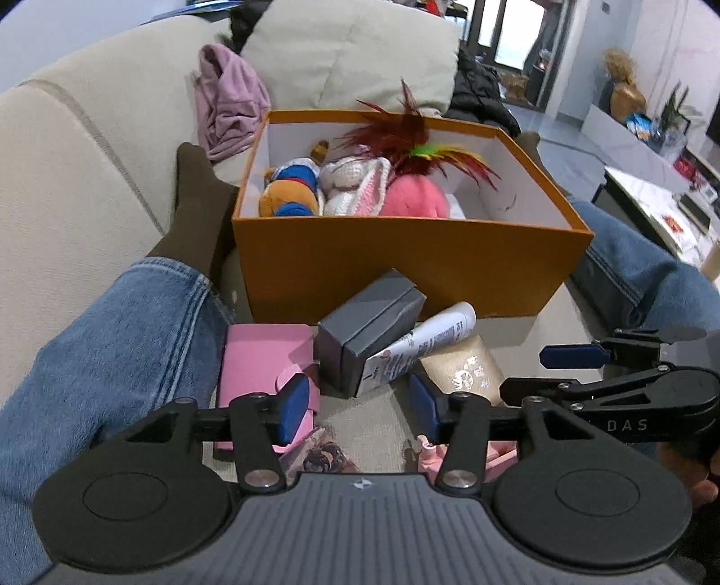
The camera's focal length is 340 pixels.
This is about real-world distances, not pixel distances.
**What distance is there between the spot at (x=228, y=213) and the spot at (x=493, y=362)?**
~32.0 cm

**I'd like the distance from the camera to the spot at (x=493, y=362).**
Maybe 24.7 cm.

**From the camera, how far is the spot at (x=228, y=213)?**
About 36.1 cm.

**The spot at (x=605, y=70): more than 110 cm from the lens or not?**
yes

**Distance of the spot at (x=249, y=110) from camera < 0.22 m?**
no

